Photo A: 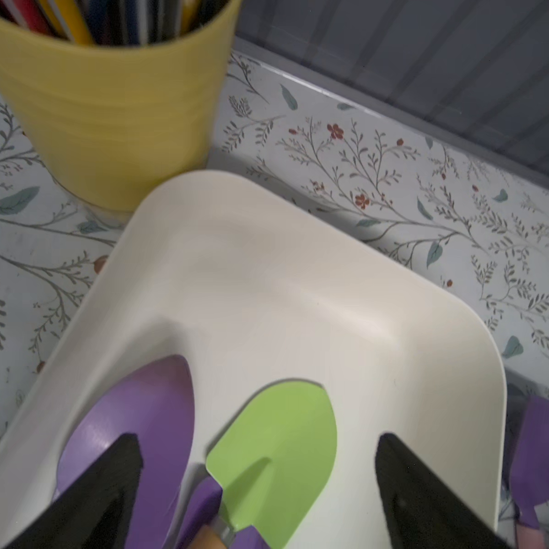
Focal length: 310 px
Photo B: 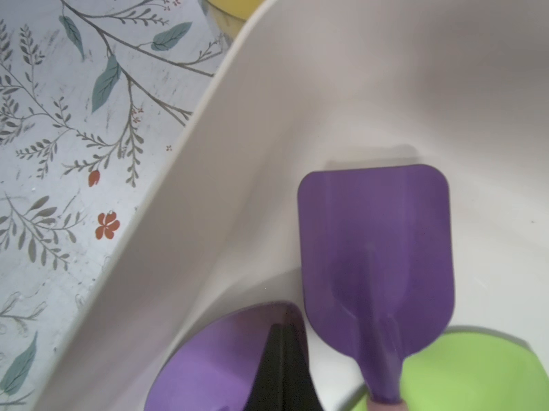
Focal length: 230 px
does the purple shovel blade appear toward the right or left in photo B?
right
